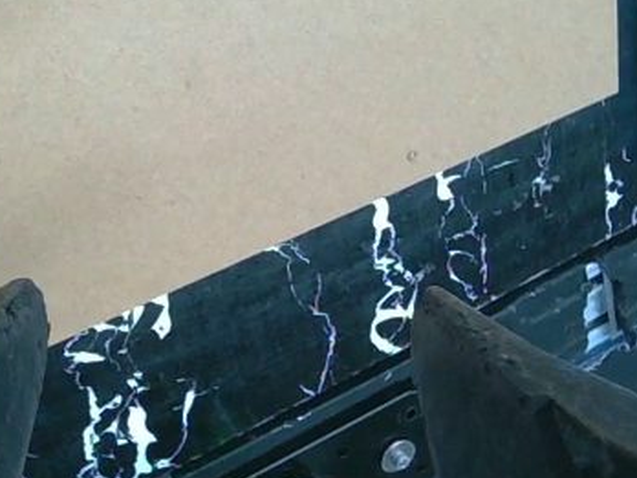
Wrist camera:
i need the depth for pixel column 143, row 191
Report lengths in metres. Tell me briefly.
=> Estimated at 0.289 meters.
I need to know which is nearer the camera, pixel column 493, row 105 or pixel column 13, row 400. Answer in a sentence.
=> It looks like pixel column 13, row 400 is nearer.
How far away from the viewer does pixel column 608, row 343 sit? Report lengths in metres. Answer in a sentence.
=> I'd estimate 0.473 meters.
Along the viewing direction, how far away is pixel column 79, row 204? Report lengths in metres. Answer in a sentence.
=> I'd say 0.279 meters.
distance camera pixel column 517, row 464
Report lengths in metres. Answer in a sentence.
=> I'd say 0.097 meters.
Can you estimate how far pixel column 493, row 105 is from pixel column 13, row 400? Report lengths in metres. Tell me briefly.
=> Roughly 0.271 meters.
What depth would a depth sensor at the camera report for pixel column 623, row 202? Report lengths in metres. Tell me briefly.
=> Depth: 0.426 meters.
